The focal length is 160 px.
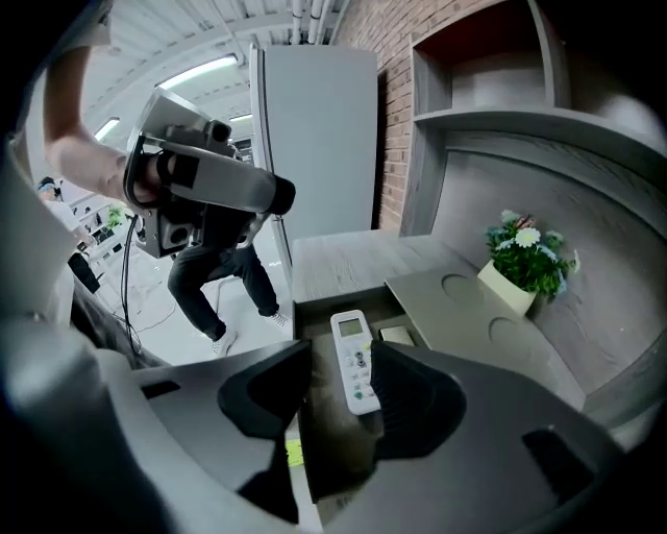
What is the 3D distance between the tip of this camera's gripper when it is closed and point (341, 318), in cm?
11.7

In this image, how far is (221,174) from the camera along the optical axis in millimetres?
69

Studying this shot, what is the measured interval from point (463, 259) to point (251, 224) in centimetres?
49.5

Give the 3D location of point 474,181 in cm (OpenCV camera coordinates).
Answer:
(34.2, -20.7, 29.3)

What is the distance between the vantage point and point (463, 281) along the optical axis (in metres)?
0.24

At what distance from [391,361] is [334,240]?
410 millimetres

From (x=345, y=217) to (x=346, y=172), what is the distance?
0.23 m

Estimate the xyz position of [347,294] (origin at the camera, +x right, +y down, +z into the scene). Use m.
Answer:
(0.015, 0.046, 0.241)

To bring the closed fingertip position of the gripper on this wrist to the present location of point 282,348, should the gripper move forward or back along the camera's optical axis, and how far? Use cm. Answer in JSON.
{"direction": "back", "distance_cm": 2.7}

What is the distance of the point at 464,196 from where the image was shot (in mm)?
336

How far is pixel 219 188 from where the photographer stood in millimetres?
73

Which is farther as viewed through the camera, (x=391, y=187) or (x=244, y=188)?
(x=391, y=187)

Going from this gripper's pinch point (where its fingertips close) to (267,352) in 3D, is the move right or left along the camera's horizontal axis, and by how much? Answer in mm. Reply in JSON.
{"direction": "left", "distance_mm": 30}

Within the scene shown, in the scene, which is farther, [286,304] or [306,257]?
[286,304]

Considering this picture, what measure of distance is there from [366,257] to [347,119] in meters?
0.65

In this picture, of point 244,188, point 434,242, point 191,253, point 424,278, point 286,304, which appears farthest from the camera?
point 286,304

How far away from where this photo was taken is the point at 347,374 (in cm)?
15.8

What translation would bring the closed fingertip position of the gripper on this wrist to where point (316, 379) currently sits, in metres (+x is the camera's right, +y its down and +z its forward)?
(-0.020, 0.089, 0.064)

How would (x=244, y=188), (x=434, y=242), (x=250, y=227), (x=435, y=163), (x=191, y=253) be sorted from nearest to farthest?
1. (x=244, y=188)
2. (x=250, y=227)
3. (x=435, y=163)
4. (x=434, y=242)
5. (x=191, y=253)

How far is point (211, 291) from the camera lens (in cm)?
125.7

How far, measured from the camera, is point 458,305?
197 millimetres

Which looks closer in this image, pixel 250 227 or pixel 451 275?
pixel 250 227

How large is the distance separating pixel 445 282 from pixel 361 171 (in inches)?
26.83

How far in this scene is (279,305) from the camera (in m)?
1.12

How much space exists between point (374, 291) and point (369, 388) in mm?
142

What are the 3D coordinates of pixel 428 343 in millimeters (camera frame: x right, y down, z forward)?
(106, 91, 157)

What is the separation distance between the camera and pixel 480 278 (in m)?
0.24
